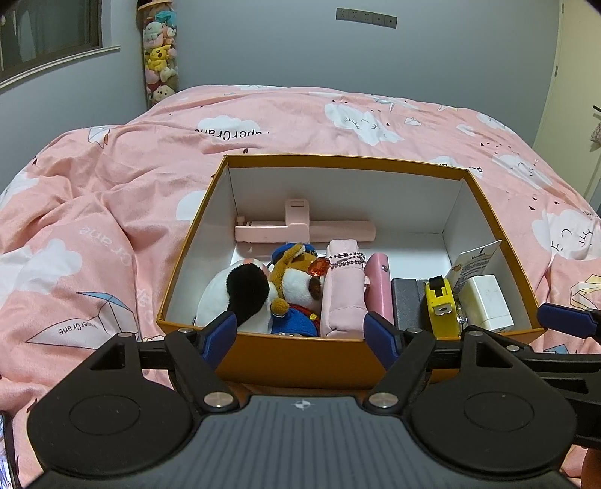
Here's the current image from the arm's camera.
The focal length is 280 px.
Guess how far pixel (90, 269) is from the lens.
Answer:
roughly 21.4 cm
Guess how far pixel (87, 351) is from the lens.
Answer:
roughly 16.3 cm
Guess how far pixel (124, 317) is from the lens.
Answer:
roughly 22.4 cm
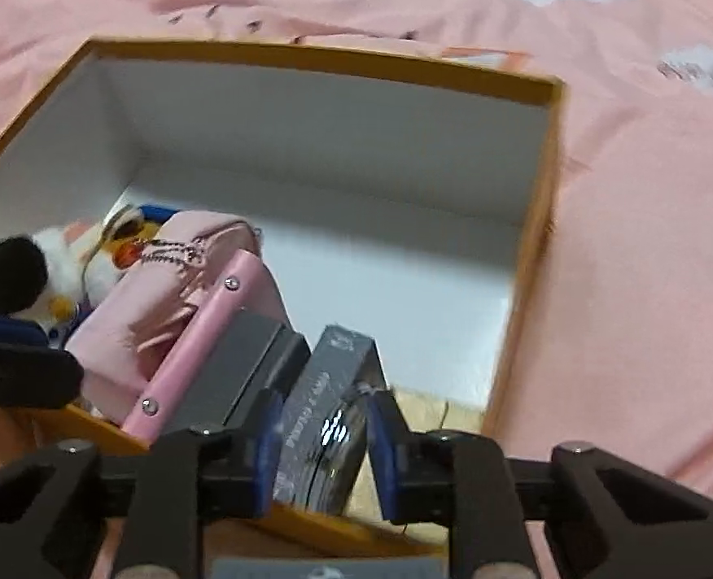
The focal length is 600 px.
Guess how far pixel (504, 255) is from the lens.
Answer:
roughly 34.2 cm
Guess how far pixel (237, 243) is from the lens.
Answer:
roughly 29.2 cm
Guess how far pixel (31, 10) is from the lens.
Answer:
roughly 47.2 cm
